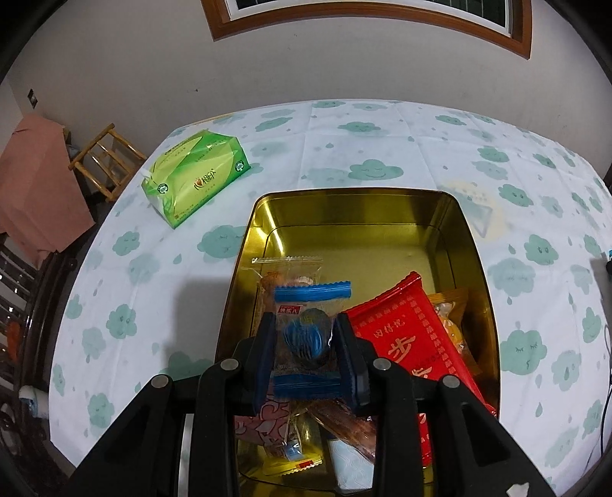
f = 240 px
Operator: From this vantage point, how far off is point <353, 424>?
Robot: Approx. 10.9 cm
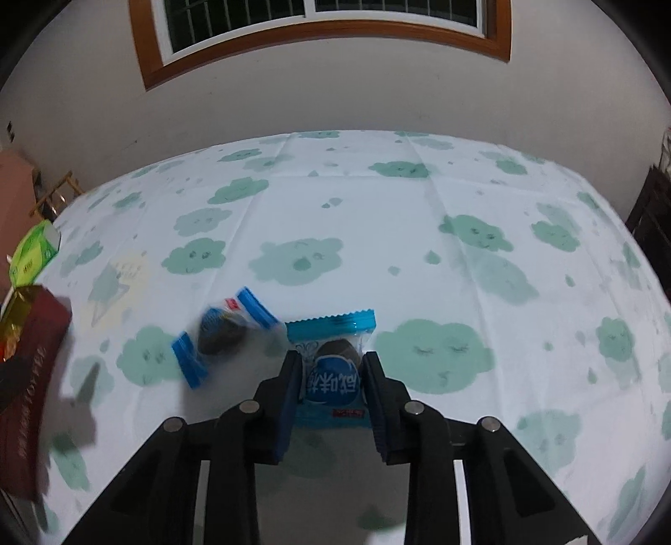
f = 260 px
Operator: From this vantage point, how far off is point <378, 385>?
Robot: Approx. 8.9 cm
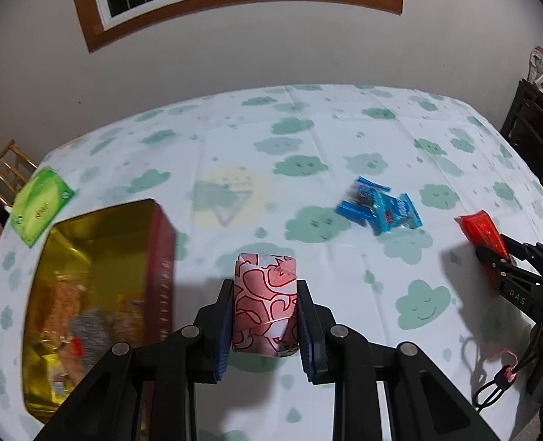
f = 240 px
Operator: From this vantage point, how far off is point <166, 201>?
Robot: Approx. 27.1 cm
